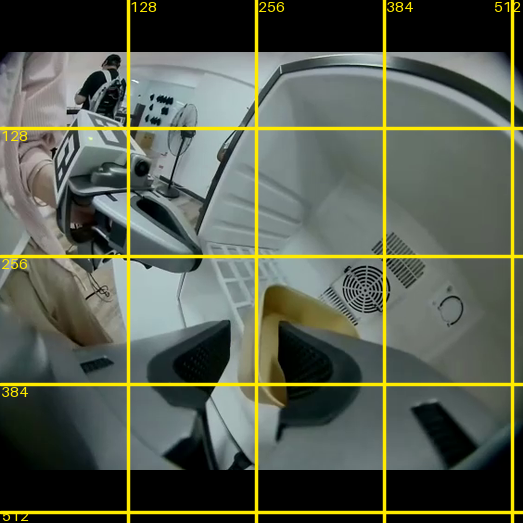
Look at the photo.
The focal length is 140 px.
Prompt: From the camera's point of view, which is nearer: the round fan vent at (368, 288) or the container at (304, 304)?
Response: It looks like the container is nearer.

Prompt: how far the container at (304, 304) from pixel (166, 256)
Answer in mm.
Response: ~152 mm

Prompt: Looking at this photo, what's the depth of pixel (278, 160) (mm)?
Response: I'd estimate 154 mm.

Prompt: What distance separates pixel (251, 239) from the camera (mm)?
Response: About 248 mm from the camera.

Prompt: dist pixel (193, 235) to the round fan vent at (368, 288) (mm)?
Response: They're about 266 mm apart.

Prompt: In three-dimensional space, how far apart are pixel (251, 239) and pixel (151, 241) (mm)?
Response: Somewhere around 172 mm.

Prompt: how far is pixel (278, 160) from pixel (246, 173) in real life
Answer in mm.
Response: Approximately 46 mm.

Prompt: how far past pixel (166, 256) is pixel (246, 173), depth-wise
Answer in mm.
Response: Around 49 mm deeper.

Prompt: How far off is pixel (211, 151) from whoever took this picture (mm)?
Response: Estimated at 1693 mm.

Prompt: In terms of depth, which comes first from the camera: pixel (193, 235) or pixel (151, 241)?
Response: The nearer one is pixel (151, 241).

